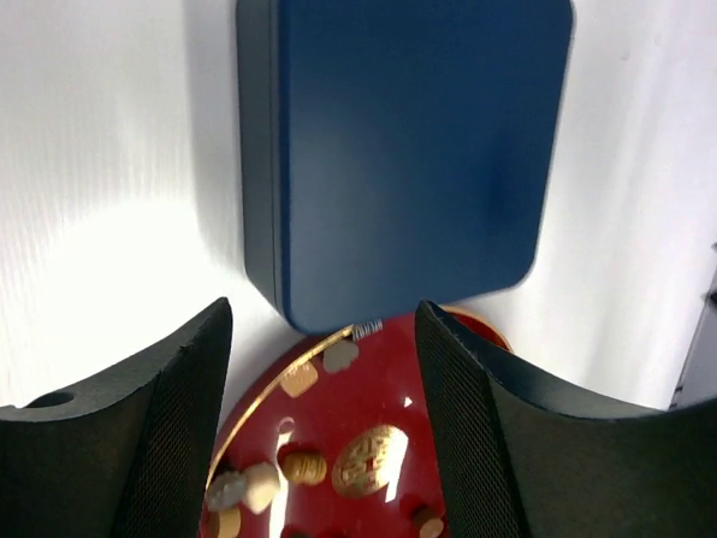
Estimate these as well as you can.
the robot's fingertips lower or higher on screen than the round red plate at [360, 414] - higher
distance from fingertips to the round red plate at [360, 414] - 0.245 m
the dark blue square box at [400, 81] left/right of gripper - right
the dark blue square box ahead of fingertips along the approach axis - 0.126 m
